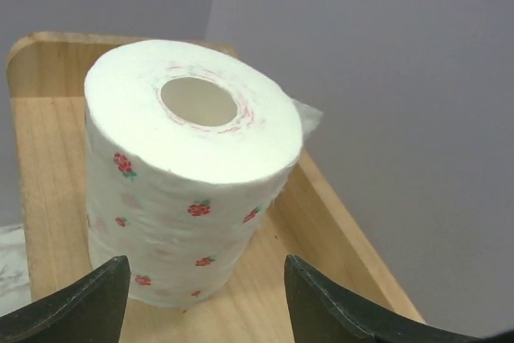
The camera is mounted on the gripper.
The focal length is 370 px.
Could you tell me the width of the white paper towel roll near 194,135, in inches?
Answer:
I'd put it at 3.7 inches.
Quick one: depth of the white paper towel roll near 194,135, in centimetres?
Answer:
About 15.7 centimetres.
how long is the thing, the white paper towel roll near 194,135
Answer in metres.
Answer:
About 0.151 metres, I think.
